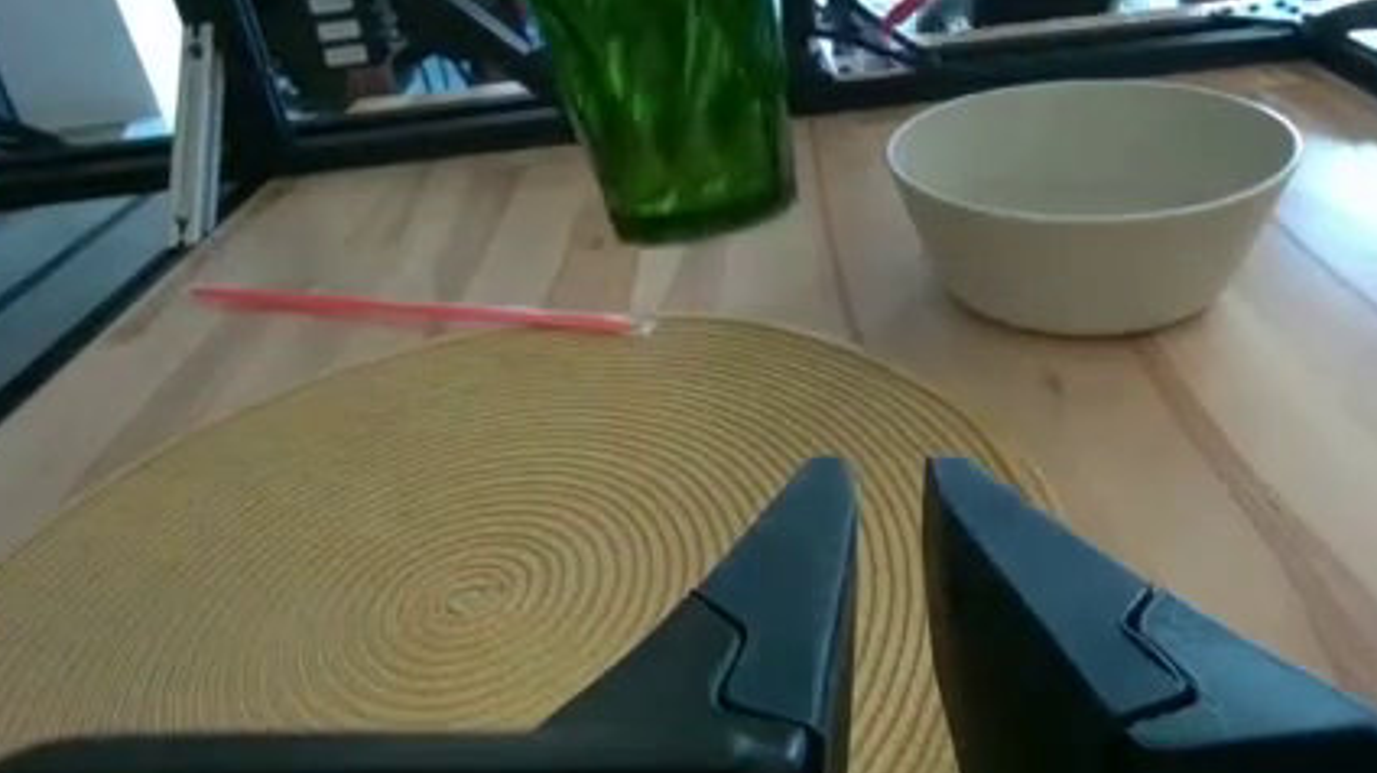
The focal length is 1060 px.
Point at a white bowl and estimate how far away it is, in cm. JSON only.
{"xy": [1089, 190], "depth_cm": 51.3}
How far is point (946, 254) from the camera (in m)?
0.428
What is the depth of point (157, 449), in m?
0.423
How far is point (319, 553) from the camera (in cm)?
35.1
